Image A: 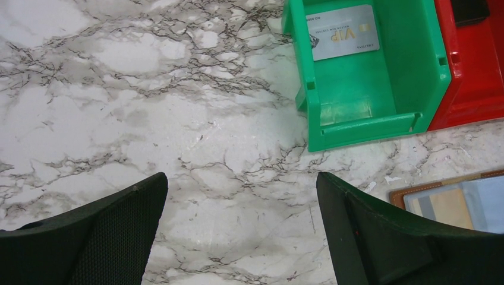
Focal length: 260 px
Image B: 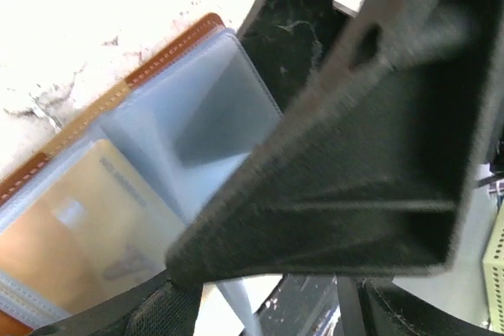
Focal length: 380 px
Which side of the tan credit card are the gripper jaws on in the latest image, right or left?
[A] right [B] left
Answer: A
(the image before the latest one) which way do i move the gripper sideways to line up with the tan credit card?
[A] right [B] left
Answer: A
